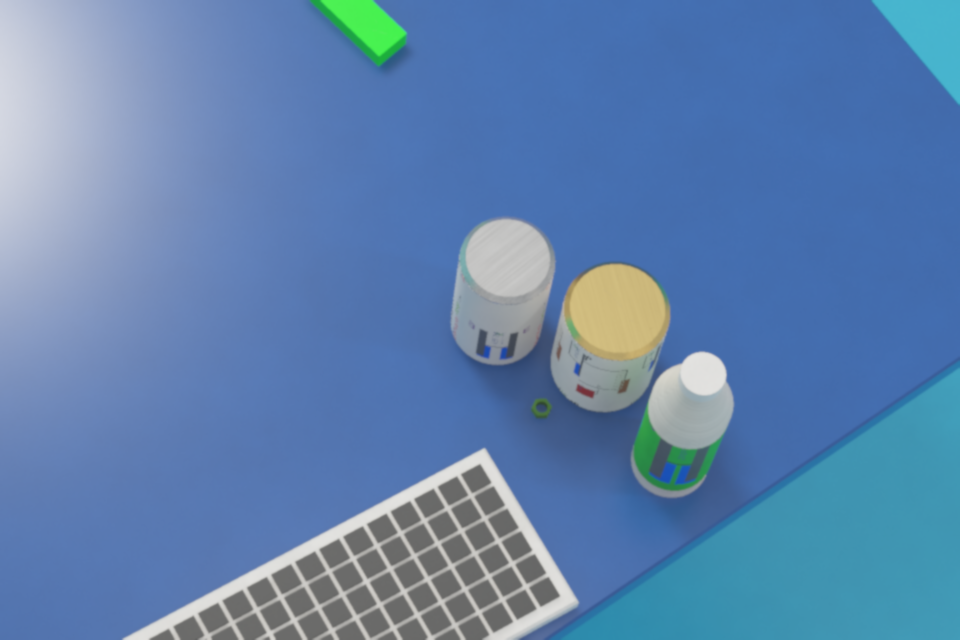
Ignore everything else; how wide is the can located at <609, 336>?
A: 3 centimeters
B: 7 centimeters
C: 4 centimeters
B
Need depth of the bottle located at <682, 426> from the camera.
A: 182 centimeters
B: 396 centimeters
A
